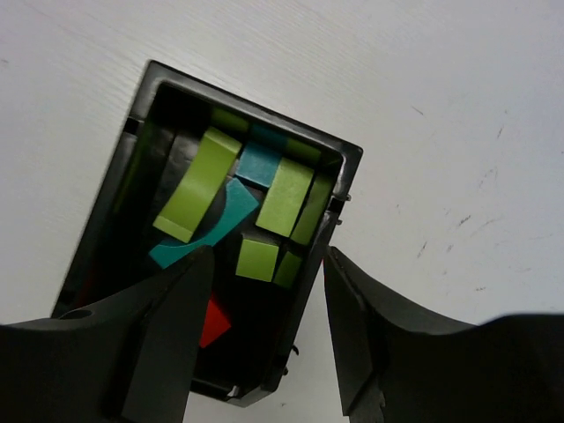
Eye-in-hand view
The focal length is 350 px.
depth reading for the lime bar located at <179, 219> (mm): 223
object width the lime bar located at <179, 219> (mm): 24
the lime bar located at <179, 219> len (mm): 73
